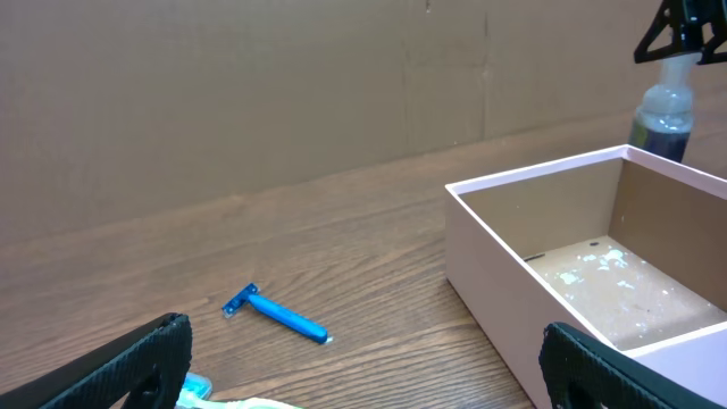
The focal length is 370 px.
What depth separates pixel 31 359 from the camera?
34.1cm

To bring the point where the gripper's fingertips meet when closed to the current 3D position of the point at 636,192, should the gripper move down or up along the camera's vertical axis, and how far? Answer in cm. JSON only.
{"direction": "up", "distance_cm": 4.6}

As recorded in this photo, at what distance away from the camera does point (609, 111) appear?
713 millimetres

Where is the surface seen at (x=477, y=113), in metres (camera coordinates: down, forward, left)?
(-0.163, 0.646, -0.197)

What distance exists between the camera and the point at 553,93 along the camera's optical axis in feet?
2.19

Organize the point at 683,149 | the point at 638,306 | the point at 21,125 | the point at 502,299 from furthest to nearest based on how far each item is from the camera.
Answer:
the point at 21,125, the point at 683,149, the point at 638,306, the point at 502,299

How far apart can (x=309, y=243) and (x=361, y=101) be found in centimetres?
25.7

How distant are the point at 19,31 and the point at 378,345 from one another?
55.4 centimetres

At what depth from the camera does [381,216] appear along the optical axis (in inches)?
19.06

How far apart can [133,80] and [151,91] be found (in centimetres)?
2.5

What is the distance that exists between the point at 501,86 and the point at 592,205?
0.33 metres

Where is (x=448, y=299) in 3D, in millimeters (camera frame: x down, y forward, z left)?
(86, 340, -77)

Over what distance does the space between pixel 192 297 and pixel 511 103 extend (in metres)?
0.59

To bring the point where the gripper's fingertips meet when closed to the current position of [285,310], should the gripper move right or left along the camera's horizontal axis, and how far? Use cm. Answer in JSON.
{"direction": "left", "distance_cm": 7.1}

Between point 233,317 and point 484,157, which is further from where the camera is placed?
point 484,157

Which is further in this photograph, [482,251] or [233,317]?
[233,317]

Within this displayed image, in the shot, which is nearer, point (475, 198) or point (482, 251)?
point (482, 251)

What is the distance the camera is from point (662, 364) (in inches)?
7.60

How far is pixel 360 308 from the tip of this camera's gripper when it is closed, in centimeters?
25.9

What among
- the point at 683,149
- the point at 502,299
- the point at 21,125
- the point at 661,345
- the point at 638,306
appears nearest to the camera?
the point at 661,345

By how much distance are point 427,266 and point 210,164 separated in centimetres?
37.8

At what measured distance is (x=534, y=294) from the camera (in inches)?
8.43

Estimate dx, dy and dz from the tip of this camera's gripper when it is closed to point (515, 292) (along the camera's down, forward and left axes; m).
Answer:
(0.022, 0.141, -0.097)

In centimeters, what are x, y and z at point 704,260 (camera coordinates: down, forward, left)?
(4.3, 28.5, -26.5)

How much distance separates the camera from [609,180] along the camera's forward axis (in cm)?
35.4

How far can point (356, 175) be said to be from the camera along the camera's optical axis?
0.61m

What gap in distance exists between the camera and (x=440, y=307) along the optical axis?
1.093 ft
